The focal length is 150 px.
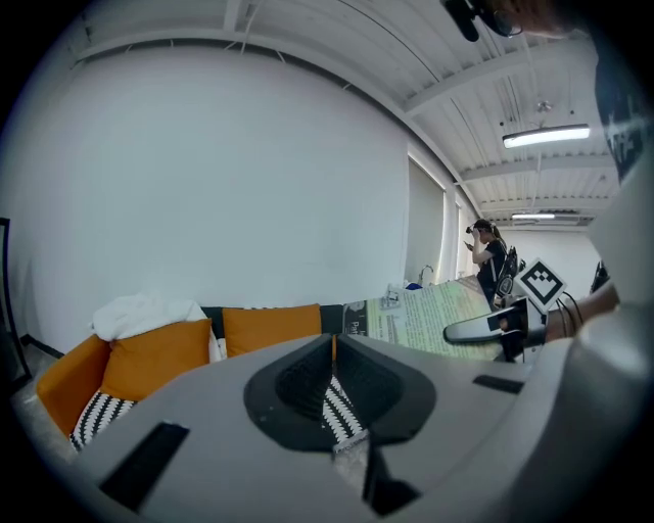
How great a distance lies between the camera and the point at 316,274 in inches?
40.71

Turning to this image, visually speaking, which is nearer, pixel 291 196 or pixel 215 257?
pixel 215 257

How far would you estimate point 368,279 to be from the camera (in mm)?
1274

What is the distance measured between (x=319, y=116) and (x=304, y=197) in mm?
737

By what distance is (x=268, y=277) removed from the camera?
87.8 cm

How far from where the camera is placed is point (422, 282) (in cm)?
161.8

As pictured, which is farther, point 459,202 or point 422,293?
point 459,202

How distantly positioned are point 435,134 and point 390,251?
6.348 feet

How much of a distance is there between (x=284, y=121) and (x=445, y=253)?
310.0 centimetres

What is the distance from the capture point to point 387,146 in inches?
52.97

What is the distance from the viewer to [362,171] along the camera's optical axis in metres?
1.193

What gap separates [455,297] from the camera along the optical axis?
199 mm

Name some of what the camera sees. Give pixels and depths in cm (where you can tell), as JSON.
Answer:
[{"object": "book", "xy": [429, 320], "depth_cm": 20.6}, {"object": "person", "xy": [489, 250]}]

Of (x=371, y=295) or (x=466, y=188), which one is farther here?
(x=466, y=188)

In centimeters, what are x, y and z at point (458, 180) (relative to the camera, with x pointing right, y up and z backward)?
(240.9, 150.9, -219.4)

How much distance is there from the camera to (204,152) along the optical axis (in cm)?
63.7

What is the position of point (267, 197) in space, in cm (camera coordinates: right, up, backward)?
(-37.1, 37.9, -85.1)

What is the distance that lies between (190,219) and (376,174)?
1.446 metres
